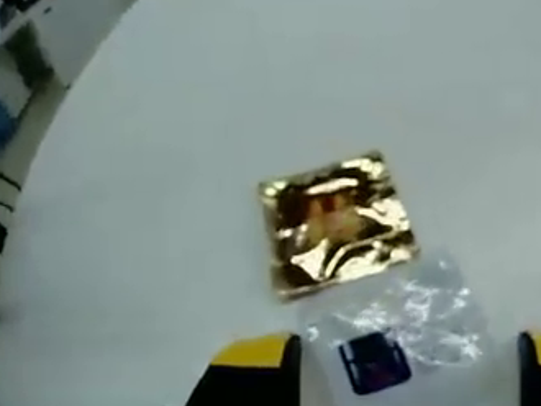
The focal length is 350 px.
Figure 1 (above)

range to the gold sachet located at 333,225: 15cm
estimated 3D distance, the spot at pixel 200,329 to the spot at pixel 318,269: 6cm
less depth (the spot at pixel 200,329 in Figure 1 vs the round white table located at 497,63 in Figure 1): The spot at pixel 200,329 in Figure 1
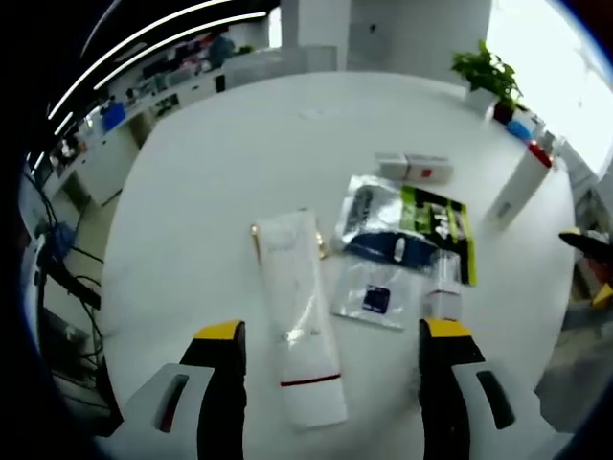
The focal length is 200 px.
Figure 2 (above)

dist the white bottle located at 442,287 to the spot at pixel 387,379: 8cm
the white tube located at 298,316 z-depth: 13cm
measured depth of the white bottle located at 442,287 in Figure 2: 14cm
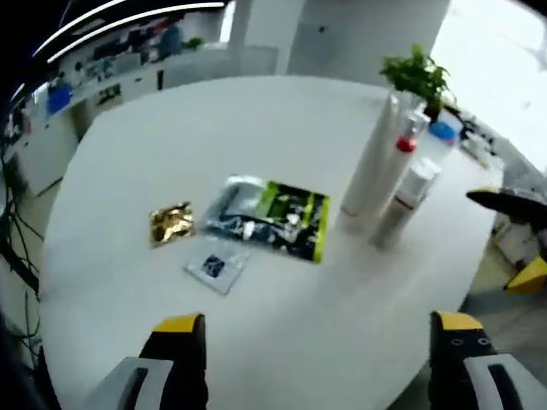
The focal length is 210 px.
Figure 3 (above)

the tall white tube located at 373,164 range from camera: 19cm
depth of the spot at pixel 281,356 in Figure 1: 10cm
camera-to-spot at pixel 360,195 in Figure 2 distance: 23cm
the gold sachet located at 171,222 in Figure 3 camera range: 26cm
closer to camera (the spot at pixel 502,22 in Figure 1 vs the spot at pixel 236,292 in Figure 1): The spot at pixel 236,292 in Figure 1
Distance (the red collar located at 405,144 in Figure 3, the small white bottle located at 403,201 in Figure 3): 7cm
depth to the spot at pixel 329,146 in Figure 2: 30cm
